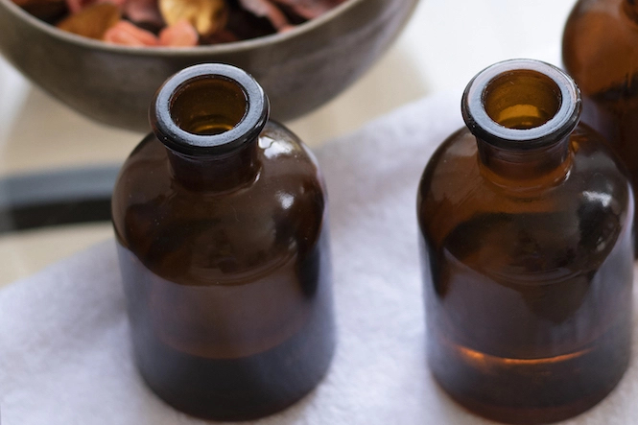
Q1. Depth estimate for the amber glass bottle seen at (x=525, y=250), please. [cm]
A1. 48.2 centimetres.

Q2. Any idea how far the bottle rim seen at (x=524, y=134) is from the amber glass bottle seen at (x=525, y=250)? [cm]
A2. 3.6 centimetres.

Q3. Guess the length of the amber glass bottle seen at (x=525, y=250). [cm]
A3. 9.6 centimetres.

Q4. Ignore everything else; how wide is the amber glass bottle seen at (x=525, y=250)? [cm]
A4. 5.5 centimetres.

Q5. Width of the bottle rim seen at (x=524, y=134) please. [cm]
A5. 3.0 centimetres.

